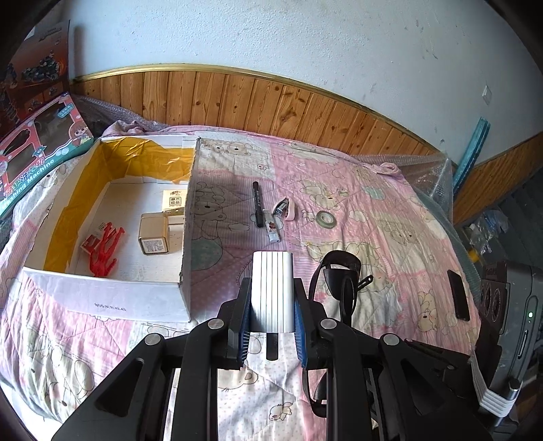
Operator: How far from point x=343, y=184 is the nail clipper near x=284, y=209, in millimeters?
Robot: About 278 mm.
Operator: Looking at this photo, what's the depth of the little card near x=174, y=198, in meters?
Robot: About 0.360 m.
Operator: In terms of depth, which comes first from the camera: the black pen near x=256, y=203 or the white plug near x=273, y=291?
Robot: The white plug.
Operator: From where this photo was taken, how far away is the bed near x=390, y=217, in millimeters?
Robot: About 566 mm.
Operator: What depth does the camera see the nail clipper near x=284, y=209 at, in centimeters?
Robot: About 44.3 cm.
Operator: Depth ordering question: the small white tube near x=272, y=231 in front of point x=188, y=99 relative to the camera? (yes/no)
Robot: Yes.
